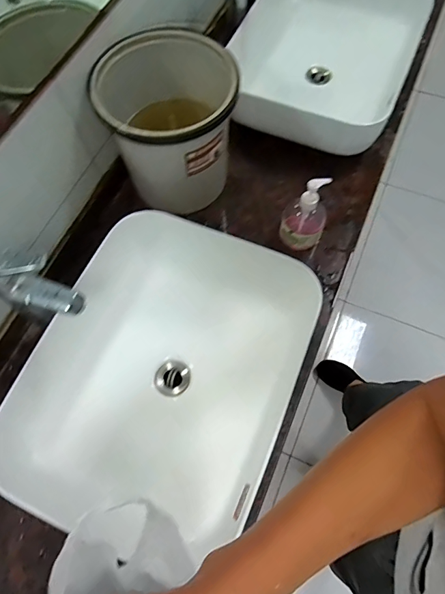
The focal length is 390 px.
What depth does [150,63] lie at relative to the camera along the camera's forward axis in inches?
28.10

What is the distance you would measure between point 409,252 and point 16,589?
1530 millimetres

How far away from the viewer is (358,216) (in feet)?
2.858

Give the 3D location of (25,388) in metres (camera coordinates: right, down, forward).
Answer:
(-0.314, 0.146, 0.628)

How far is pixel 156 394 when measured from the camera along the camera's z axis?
0.694m

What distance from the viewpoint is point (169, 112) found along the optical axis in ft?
2.756

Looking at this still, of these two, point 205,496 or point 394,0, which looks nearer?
point 205,496

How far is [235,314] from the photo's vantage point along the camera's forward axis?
2.316ft

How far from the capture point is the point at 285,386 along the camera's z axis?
2.141 ft

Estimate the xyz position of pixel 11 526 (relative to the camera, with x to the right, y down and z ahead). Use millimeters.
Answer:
(-344, 373, 641)

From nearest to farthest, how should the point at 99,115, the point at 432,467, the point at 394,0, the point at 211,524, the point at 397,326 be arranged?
1. the point at 432,467
2. the point at 211,524
3. the point at 99,115
4. the point at 394,0
5. the point at 397,326

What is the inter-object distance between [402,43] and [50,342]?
1117mm

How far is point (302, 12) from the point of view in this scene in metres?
1.078

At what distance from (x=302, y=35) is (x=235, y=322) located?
35.94 inches

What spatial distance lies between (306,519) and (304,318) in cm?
41.7

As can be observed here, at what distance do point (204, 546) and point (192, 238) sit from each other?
0.478 meters

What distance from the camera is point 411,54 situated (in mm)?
816

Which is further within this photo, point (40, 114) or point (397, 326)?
point (397, 326)

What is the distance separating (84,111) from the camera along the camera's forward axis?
70.9 cm

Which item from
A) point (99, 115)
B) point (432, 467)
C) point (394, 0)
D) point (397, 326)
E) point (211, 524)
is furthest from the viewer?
point (397, 326)

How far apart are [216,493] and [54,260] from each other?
54.1 centimetres

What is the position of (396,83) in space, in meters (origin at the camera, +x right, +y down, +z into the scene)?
(0.362, -0.442, 0.817)

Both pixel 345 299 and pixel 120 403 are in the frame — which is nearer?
pixel 120 403
